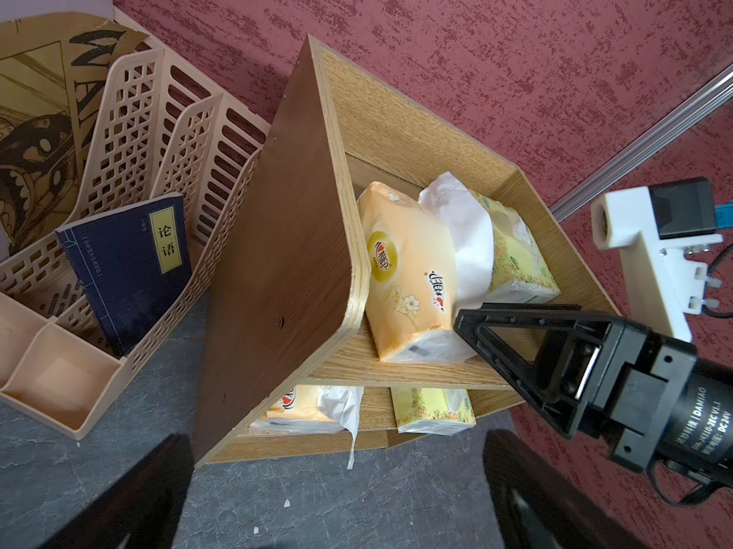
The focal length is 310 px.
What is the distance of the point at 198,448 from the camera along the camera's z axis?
0.35 m

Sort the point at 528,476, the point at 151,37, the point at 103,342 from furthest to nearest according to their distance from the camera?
the point at 103,342 → the point at 151,37 → the point at 528,476

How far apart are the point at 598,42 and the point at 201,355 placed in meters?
0.79

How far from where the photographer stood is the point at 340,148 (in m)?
0.19

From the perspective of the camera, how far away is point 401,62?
0.49 m

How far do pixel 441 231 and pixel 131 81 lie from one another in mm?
385

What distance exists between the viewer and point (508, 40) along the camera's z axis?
1.647 ft

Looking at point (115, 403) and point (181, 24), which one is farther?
point (181, 24)

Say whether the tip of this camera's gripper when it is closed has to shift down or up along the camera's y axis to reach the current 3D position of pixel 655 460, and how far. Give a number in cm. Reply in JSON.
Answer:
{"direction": "down", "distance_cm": 4.9}

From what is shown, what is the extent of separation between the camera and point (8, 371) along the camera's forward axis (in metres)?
0.30

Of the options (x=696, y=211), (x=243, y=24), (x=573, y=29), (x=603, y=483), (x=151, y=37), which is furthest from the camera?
(x=603, y=483)

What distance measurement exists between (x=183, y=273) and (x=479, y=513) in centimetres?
65.9

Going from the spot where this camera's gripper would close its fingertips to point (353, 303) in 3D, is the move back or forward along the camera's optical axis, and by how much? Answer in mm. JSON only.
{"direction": "forward", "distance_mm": 40}

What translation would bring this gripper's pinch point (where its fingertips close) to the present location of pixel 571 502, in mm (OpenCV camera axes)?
(52, -5, -25)

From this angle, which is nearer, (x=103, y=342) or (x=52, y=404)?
(x=52, y=404)

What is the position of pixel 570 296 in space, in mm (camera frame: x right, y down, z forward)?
(219, 23, 358)

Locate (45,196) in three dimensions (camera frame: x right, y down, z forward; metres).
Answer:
(-0.377, -0.086, 0.327)

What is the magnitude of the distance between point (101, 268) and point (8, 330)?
12.5 cm

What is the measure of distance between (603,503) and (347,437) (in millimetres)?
582

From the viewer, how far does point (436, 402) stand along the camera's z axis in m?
0.37

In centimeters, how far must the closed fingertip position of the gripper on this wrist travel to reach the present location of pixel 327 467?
45.1

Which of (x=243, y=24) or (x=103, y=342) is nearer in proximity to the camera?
(x=103, y=342)

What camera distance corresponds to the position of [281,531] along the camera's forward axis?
1.316ft

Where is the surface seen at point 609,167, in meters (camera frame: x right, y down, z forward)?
(0.557, -0.233, 0.767)

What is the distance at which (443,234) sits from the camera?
0.775 feet

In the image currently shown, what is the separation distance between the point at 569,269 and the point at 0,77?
1.861ft

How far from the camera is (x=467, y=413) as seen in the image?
389 mm
